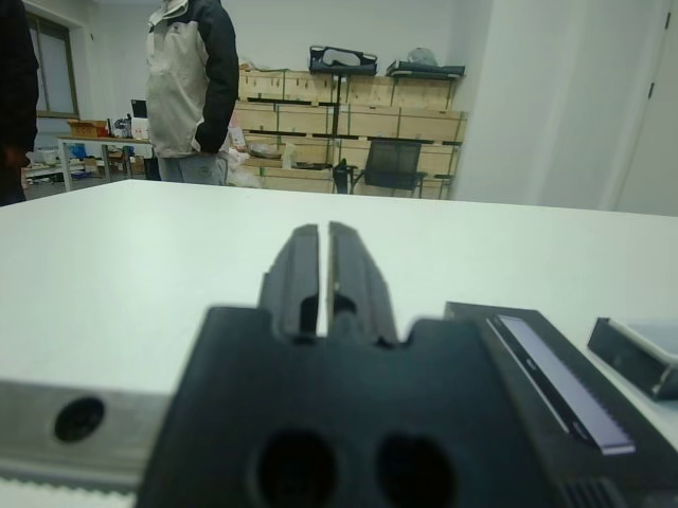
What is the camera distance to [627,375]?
142 mm

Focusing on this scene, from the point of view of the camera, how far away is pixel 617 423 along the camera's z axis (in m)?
0.094

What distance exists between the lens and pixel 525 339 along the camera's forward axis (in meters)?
0.133

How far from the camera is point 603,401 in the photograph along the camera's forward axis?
10.3cm

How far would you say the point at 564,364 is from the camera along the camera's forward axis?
120mm

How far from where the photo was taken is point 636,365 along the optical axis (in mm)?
139

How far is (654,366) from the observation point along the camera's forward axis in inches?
5.19

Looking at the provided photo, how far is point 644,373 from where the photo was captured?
0.135m
